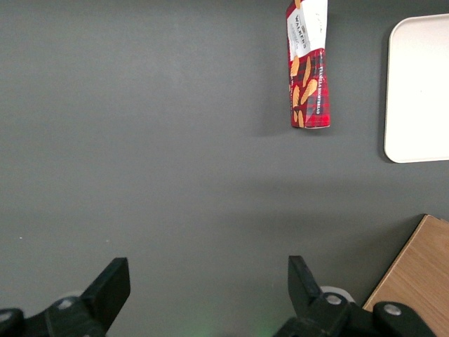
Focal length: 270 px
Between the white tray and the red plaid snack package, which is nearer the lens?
the red plaid snack package
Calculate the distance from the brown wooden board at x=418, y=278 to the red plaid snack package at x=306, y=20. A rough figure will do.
51 cm
